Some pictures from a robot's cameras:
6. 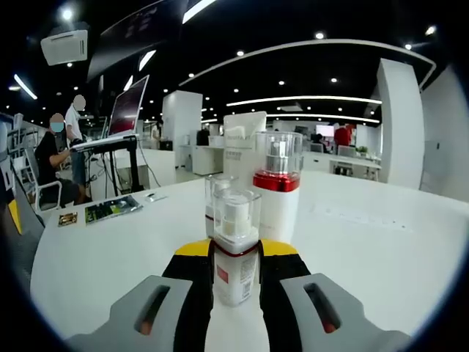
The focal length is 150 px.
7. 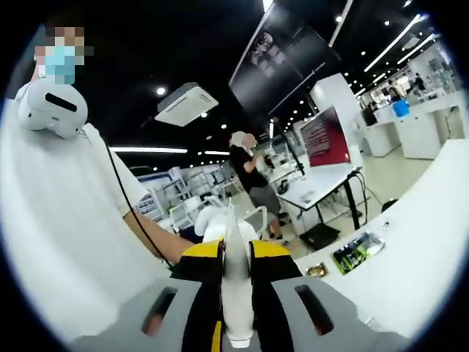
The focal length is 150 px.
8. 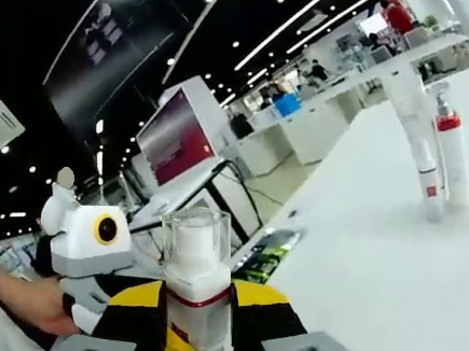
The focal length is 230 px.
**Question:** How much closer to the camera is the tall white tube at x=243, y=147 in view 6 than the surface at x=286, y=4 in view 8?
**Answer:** 3.440 m

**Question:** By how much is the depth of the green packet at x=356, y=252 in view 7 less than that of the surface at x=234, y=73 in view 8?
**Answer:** 4.788 m

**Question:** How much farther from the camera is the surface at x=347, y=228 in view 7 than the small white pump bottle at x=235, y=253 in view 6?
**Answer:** 1.254 m

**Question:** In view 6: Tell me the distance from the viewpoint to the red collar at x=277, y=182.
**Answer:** roughly 0.118 m

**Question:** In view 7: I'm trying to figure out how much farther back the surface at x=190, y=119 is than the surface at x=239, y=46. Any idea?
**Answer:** roughly 1.163 m

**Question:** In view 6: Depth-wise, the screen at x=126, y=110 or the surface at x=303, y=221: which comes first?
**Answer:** the surface at x=303, y=221

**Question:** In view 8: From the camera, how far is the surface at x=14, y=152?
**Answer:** roughly 2.394 m

